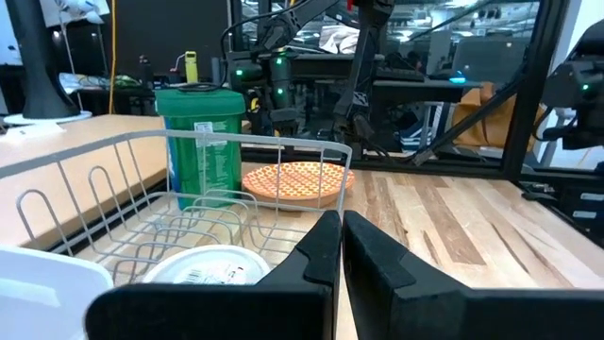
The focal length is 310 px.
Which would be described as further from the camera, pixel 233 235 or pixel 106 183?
pixel 106 183

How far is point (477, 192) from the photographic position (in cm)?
64.5

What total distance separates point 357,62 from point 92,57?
396.0cm

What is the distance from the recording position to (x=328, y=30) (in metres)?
1.075

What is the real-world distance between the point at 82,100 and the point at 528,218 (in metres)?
2.574

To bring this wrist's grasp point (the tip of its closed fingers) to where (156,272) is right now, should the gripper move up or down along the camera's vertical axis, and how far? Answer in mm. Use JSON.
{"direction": "down", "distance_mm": 41}

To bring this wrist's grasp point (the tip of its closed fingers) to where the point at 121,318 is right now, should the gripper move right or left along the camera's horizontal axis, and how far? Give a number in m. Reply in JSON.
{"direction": "left", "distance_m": 0.032}

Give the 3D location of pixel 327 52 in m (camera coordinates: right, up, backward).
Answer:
(0.082, 0.431, -1.083)

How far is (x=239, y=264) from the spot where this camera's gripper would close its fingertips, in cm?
11.6

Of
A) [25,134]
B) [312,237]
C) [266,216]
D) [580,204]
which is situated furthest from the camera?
[25,134]

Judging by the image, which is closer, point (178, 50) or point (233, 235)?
point (233, 235)

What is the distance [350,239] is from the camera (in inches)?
3.41

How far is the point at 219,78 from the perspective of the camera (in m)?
2.212

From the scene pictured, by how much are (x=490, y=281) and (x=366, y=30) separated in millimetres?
547

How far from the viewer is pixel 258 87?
0.612m

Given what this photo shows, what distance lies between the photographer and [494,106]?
2.238ft

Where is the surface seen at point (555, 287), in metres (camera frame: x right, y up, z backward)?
(0.299, -0.136, -0.361)

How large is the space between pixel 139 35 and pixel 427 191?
3.512m

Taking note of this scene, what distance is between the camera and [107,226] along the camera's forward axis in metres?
0.445

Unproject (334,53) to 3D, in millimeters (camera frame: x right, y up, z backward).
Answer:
(104, 423, -1071)

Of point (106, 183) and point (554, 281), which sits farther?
point (106, 183)

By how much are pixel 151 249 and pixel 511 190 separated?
2.308 feet

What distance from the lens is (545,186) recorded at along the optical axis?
70.8 cm

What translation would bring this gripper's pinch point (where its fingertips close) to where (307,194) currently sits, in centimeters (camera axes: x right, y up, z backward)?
(-0.6, -1.5, -41.1)

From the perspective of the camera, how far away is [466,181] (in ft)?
2.297

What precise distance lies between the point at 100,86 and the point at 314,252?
2.663 m

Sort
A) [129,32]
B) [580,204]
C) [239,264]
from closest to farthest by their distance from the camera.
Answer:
1. [239,264]
2. [580,204]
3. [129,32]
